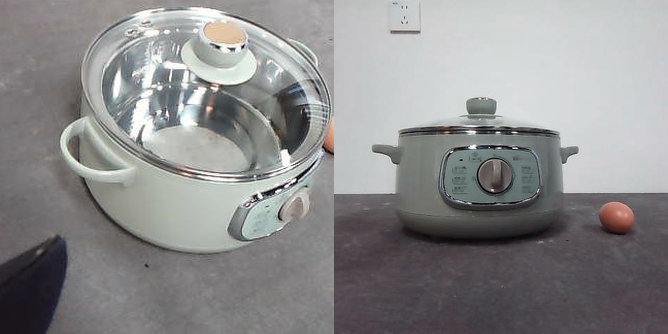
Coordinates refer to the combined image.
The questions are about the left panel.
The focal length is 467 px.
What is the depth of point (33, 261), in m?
0.111
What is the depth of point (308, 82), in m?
0.499
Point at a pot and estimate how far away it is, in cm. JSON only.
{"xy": [184, 196], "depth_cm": 38.6}
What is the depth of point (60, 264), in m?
0.126
